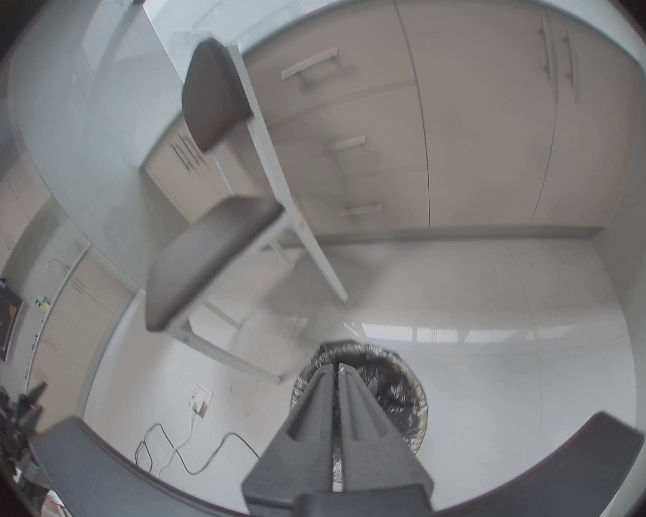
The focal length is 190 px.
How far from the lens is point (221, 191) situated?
2.509 ft

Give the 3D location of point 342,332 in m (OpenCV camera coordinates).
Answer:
(0.062, 0.243, 0.603)

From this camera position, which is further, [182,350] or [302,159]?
[182,350]

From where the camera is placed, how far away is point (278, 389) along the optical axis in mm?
540

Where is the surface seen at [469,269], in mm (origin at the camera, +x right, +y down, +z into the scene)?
(509, 34, 560)

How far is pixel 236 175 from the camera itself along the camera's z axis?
68.0 centimetres

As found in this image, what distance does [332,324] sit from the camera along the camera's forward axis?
25.06 inches

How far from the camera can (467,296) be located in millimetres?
508

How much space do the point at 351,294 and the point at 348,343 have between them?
1.166 ft

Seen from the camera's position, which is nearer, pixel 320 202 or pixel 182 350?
pixel 320 202

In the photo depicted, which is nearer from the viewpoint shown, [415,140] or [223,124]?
[223,124]

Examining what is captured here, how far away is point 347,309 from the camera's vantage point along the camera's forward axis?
2.148ft

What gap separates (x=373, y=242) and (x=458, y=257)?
0.353 meters

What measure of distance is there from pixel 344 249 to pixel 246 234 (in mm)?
568

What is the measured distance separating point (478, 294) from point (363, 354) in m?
0.472

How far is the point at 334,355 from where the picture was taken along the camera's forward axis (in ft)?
1.040

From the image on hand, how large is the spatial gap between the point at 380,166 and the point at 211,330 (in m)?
1.008

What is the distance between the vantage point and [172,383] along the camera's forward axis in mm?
690

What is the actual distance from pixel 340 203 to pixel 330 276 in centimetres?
26.4

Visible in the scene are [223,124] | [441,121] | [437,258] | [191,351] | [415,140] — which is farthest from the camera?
[191,351]

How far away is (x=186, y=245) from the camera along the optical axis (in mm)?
418

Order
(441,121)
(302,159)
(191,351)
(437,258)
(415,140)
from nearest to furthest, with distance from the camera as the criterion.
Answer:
(441,121) → (415,140) → (302,159) → (437,258) → (191,351)

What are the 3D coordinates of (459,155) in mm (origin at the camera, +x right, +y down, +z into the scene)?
(361, -279, 404)
